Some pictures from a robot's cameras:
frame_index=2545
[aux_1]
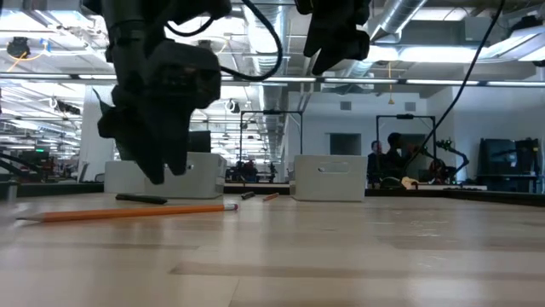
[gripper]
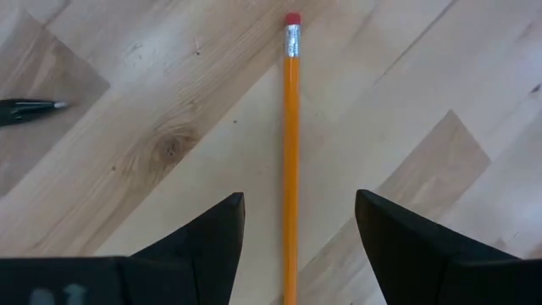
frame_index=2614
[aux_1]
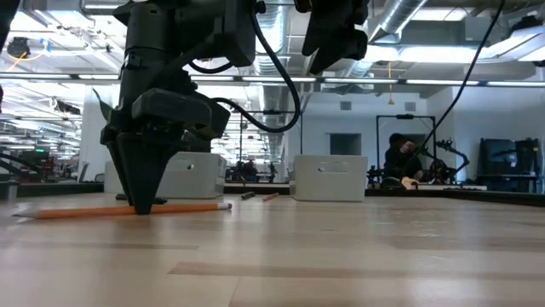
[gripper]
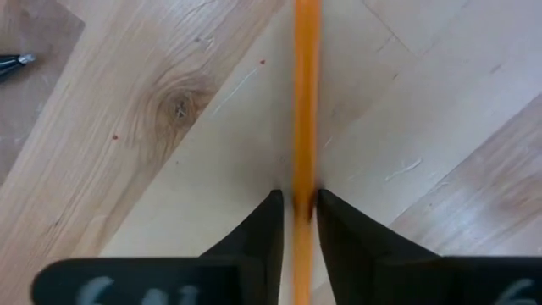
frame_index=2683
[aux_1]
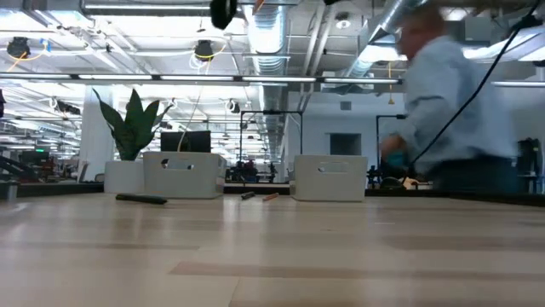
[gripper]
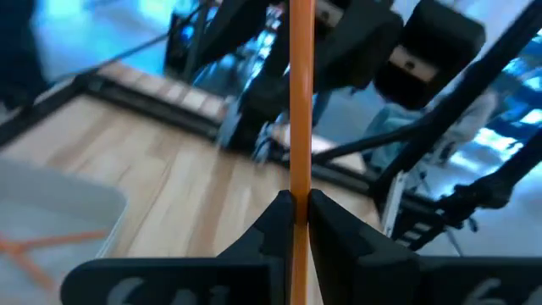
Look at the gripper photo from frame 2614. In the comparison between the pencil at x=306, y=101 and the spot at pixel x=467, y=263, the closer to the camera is the spot at pixel x=467, y=263.
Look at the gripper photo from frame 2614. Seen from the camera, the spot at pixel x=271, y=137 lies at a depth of 9.8cm.
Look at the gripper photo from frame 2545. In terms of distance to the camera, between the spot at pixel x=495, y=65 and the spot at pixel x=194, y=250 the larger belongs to the spot at pixel x=495, y=65.
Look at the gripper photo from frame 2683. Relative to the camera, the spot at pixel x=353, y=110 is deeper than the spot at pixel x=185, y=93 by 219.8cm.
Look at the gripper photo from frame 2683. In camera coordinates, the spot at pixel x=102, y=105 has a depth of 58.0cm.
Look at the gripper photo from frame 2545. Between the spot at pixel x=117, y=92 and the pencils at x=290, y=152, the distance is 8.3cm.
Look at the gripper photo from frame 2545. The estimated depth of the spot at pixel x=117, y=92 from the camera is 12.0cm.
